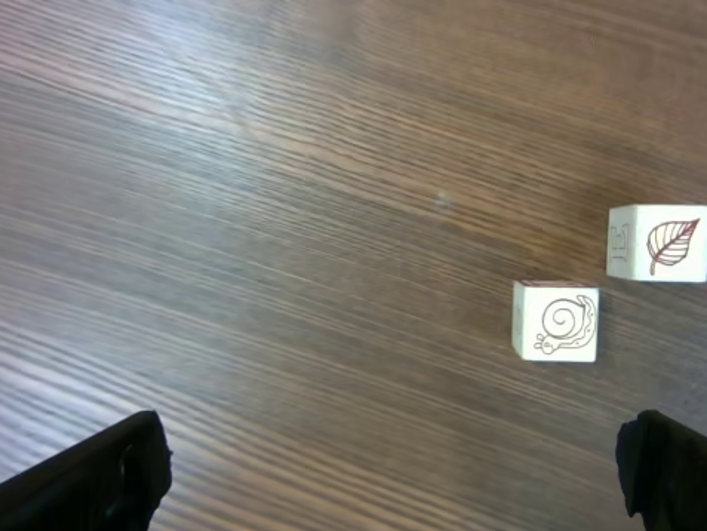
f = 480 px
Along the tool axis, the small whitish wooden letter cube at (553, 304) sits beyond the tool tip by 0.096 m.
The lateral correction needed for the small whitish wooden letter cube at (553, 304) is to the right.
